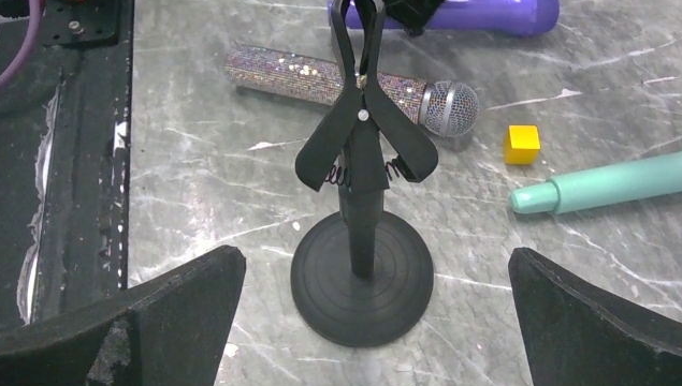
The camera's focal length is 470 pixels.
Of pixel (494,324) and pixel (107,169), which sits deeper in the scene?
pixel (107,169)

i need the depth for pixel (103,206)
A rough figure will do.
408 mm

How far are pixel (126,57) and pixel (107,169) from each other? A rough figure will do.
134 mm

